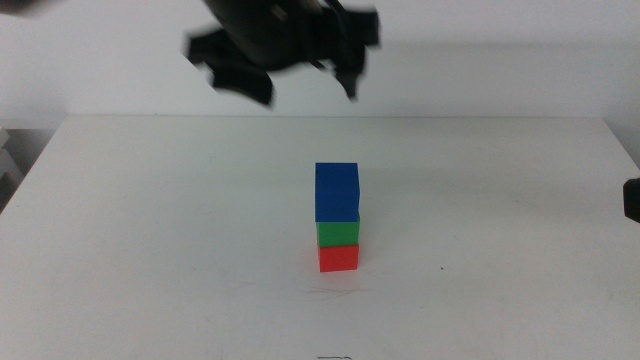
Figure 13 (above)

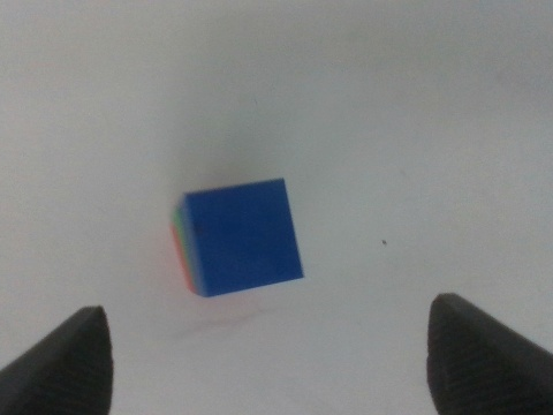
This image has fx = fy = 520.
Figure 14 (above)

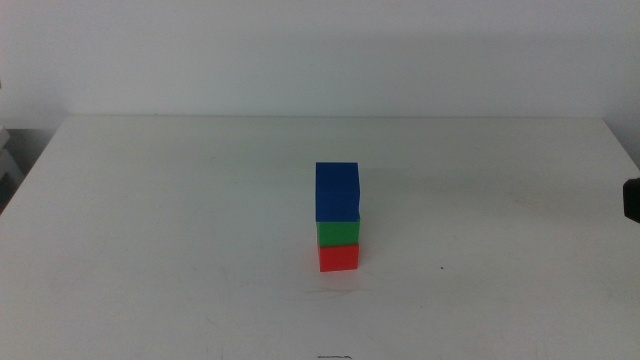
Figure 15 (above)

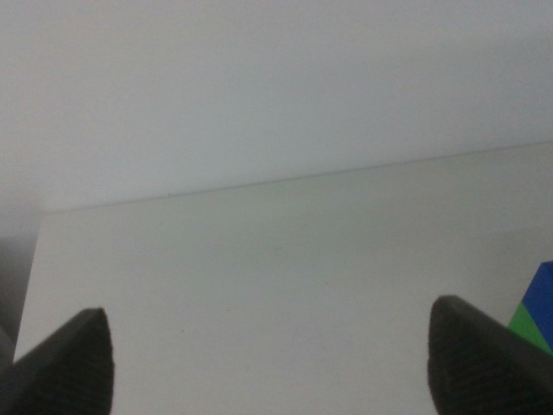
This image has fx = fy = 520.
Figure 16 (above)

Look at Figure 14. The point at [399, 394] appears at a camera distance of 40.2 centimetres.
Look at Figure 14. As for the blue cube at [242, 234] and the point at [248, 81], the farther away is the point at [248, 81].
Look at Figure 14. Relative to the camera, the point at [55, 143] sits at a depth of 36.5 centimetres.
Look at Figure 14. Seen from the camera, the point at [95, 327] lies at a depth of 10.7 centimetres.
